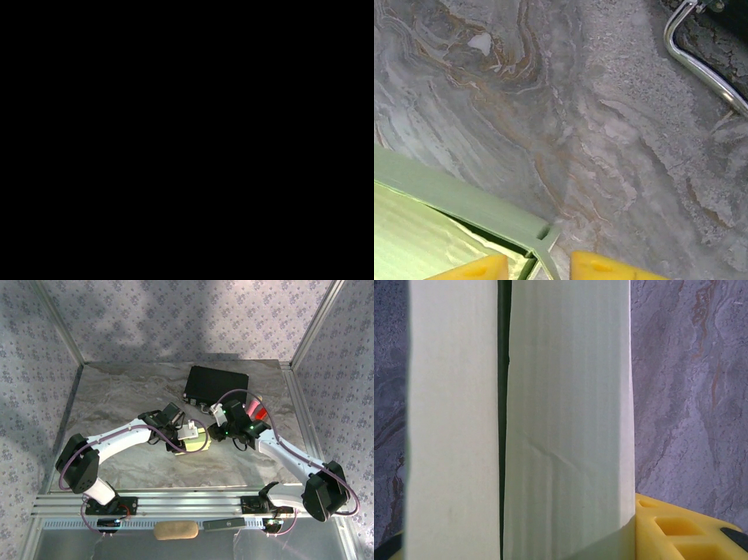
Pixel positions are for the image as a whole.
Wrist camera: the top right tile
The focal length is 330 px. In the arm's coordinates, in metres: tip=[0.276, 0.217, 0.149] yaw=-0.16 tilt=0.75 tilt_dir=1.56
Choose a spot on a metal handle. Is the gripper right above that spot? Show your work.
Metal handle: pixel (723, 82)
Spot straight below the gripper: (568, 255)
Gap right in the image ≈ 0.112 m
Gap up in the image ≈ 0.109 m
Image right, in the arm's axes = (cos(yaw), sin(yaw)) = (cos(-0.16), sin(-0.16)) = (0.987, -0.159)
Image up, in the arm's axes = (-sin(yaw), cos(yaw)) = (0.159, 0.987)
Move = gap right × image right + gap up × image up = 0.112 × (0.987, -0.159) + 0.109 × (0.159, 0.987) = (0.128, 0.090) m
Goal = tip + move = (0.276, 0.217) + (0.128, 0.090) = (0.404, 0.307) m
Distance to move = √(0.128² + 0.090²) = 0.156 m
Lined up (within 0.02 m)? 0.156 ≥ 0.02, so no
